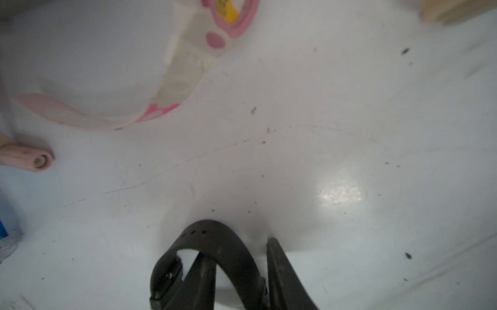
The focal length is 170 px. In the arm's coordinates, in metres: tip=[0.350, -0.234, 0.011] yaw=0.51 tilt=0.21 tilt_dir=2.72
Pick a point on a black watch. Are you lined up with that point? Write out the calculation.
Black watch: at (214, 241)
Spot straight below the gripper: (246, 249)
Error right in the picture ≈ -0.014 m
Error up in the picture ≈ 0.012 m
Picture right, in the arm's axes = (cos(yaw), sin(yaw)) = (cos(0.51), sin(0.51)) = (0.873, 0.488)
Picture up, in the arm's axes = (-sin(yaw), cos(yaw)) = (-0.488, 0.873)
Move = error right × picture right + error up × picture up = -0.014 × (0.873, 0.488) + 0.012 × (-0.488, 0.873) = (-0.018, 0.004) m
New position = tip + move = (0.350, -0.234) + (-0.018, 0.004) = (0.332, -0.230) m
Distance to move = √((-0.018)² + 0.004²) = 0.018 m
Lined up (within 0.02 m)? 0.018 < 0.02, so yes
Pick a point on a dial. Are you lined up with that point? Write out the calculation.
Dial: at (165, 279)
Spot straight below the gripper: (246, 249)
Error right in the picture ≈ -0.048 m
Error up in the picture ≈ -0.022 m
Picture right, in the arm's axes = (cos(yaw), sin(yaw)) = (cos(0.51), sin(0.51)) = (0.873, 0.488)
Picture up, in the arm's axes = (-sin(yaw), cos(yaw)) = (-0.488, 0.873)
Move = error right × picture right + error up × picture up = -0.048 × (0.873, 0.488) + (-0.022) × (-0.488, 0.873) = (-0.031, -0.043) m
New position = tip + move = (0.350, -0.234) + (-0.031, -0.043) = (0.319, -0.277) m
Distance to move = √((-0.031)² + (-0.043)²) = 0.053 m
Lined up (within 0.02 m)? 0.053 ≥ 0.02, so no
